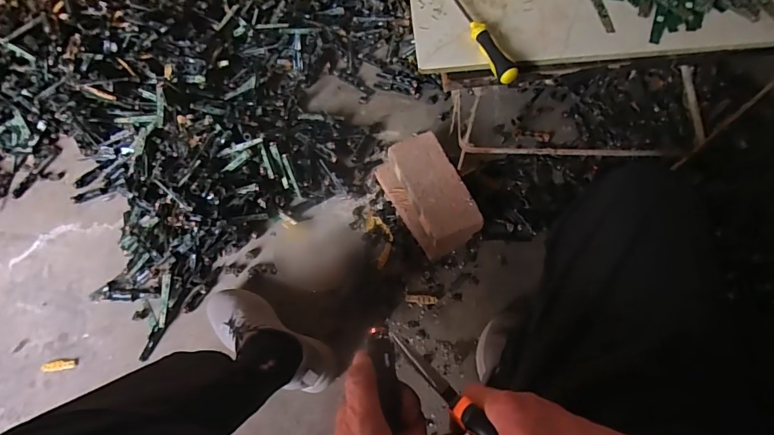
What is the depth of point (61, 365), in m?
0.79
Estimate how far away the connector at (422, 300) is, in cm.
79.7
